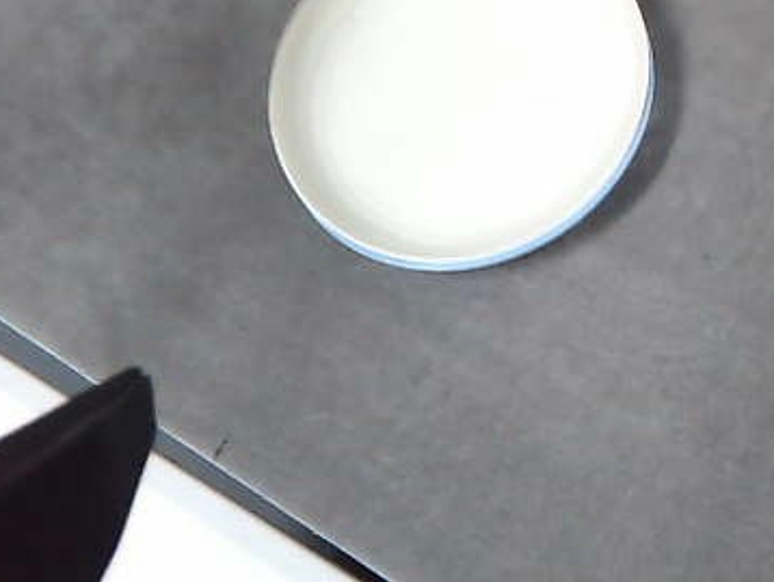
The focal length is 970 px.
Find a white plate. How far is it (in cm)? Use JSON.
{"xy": [461, 91], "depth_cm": 52.3}
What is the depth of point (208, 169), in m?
0.552
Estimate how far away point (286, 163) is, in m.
0.512
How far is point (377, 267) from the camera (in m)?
0.500
